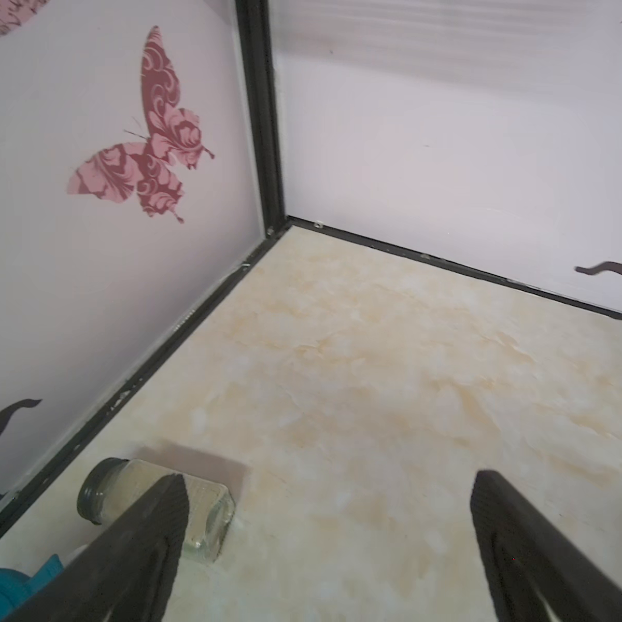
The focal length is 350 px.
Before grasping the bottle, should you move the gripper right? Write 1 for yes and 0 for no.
0
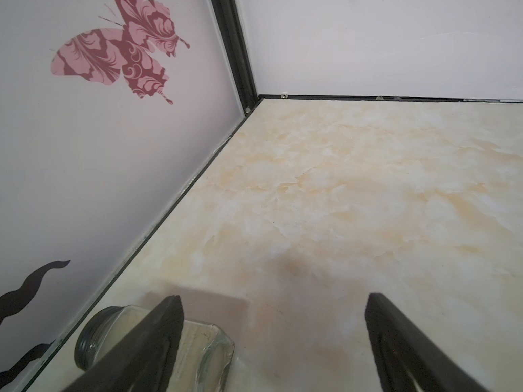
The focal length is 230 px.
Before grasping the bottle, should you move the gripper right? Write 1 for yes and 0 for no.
0
